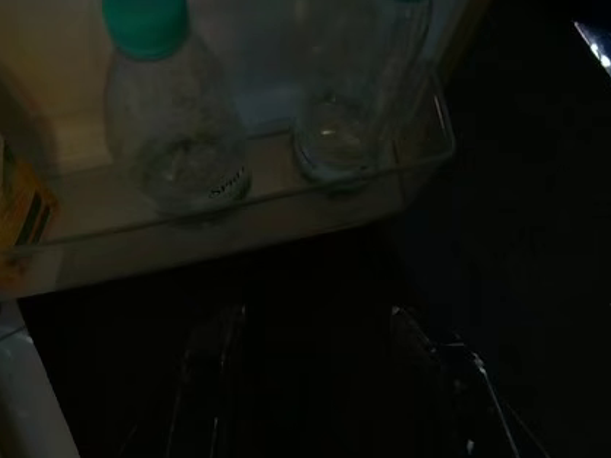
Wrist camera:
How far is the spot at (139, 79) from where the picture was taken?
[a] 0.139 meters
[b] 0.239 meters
[b]
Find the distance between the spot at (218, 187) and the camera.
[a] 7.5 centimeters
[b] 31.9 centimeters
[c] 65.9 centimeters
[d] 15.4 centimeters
[b]
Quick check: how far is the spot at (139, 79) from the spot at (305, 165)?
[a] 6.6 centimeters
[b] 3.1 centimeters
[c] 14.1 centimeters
[c]
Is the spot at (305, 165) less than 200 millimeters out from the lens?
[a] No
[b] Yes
[a]
